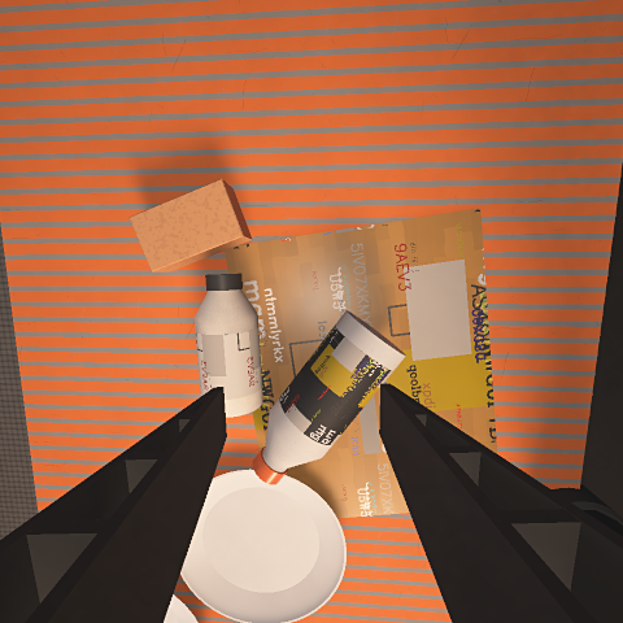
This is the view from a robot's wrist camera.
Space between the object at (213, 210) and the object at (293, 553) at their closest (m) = 0.200m
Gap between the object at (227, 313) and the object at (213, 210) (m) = 0.017m
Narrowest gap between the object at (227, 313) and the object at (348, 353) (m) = 0.009m
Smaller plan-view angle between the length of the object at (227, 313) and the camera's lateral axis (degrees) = 88°
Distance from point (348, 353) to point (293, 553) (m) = 0.239m
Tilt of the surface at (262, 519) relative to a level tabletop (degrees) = 0°
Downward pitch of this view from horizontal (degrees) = 82°
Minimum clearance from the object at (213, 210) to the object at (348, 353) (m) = 0.103m
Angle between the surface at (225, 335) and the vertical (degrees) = 77°
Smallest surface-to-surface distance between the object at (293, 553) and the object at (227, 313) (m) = 0.073m
